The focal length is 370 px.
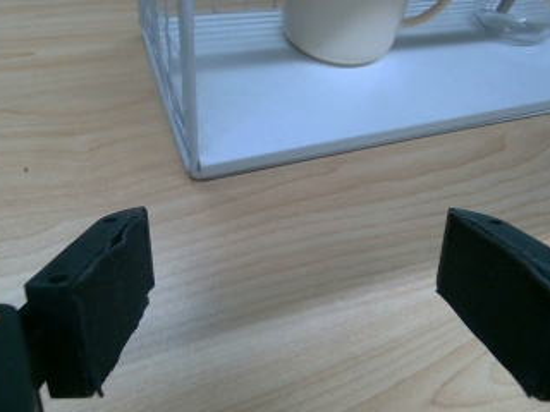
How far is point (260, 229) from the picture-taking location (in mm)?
194

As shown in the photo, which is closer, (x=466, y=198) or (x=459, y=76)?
(x=466, y=198)

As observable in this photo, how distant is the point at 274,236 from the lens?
19.3 cm

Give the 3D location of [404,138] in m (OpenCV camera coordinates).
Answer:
(0.086, -0.045, 0.251)

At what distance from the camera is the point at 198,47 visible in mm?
259

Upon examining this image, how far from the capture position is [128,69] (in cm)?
25.6

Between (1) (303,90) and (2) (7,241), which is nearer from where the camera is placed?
(2) (7,241)

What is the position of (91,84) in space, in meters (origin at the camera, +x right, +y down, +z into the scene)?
(-0.122, -0.081, 0.241)

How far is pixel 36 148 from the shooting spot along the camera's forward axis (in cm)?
20.3

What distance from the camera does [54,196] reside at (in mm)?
187

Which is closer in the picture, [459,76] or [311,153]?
[311,153]

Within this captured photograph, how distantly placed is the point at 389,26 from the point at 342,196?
0.411ft

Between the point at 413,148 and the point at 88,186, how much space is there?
0.658 feet

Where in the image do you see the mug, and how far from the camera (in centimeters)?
[344,30], 24.4 centimeters

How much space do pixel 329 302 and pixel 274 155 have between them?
8.6cm

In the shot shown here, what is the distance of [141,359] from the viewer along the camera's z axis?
149 millimetres

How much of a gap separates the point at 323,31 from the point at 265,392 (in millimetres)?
217

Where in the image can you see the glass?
(514, 19)

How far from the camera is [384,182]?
22.8 cm
